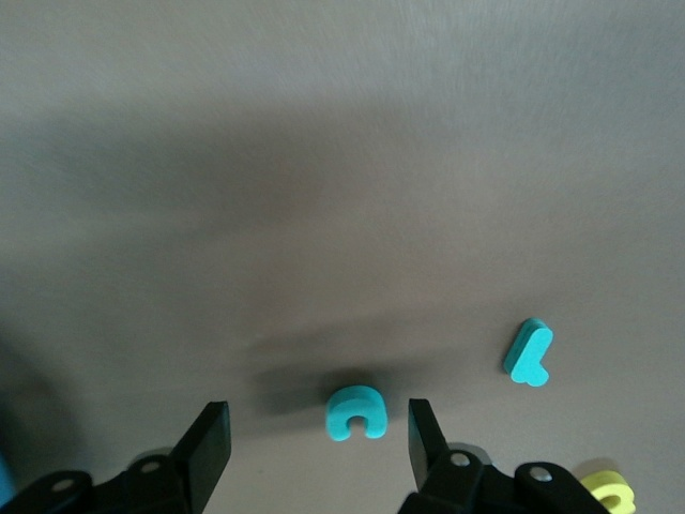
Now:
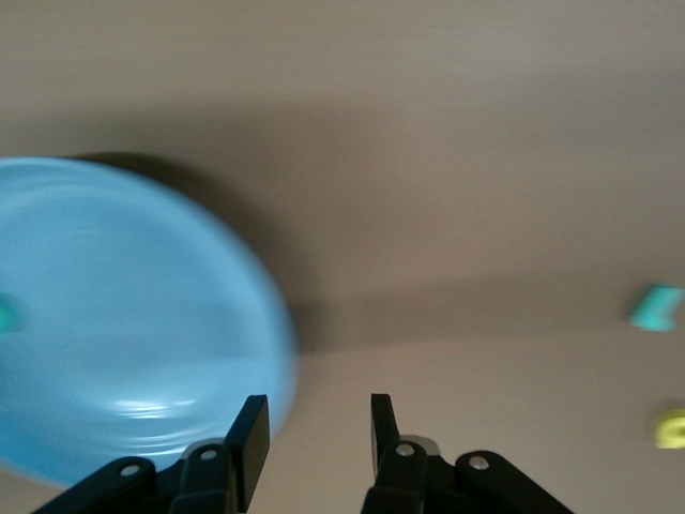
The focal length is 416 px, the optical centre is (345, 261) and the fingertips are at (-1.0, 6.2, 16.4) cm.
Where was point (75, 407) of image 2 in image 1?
out of view
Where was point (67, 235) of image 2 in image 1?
out of view
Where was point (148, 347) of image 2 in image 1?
out of view
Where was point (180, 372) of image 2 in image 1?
out of view
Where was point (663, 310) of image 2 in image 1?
[533, 357]
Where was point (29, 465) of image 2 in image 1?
out of view
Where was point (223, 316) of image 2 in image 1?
out of view
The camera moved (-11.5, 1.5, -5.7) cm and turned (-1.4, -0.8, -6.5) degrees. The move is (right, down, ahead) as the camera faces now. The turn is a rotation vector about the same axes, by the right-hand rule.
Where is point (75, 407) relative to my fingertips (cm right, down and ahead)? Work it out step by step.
Same point in image 1: out of view, so can't triangulate
Depth ≈ 24.2 cm
Right of the camera ≈ -15.9 cm
Down from the camera ≈ 8.6 cm
Offset = (right, down, depth) - fingertips = (-15.9, 8.6, 24.2) - (-1.0, 6.2, 16.4) = (-14.9, 2.4, 7.8) cm
Between the fingers? no
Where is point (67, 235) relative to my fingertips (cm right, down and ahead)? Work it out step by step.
Same point in image 1: out of view, so can't triangulate
Depth ≈ 20.1 cm
Right of the camera ≈ -13.6 cm
Down from the camera ≈ -1.3 cm
Offset = (right, down, depth) - fingertips = (-13.6, -1.3, 20.1) - (-1.0, 6.2, 16.4) = (-12.6, -7.5, 3.7) cm
Between the fingers? no
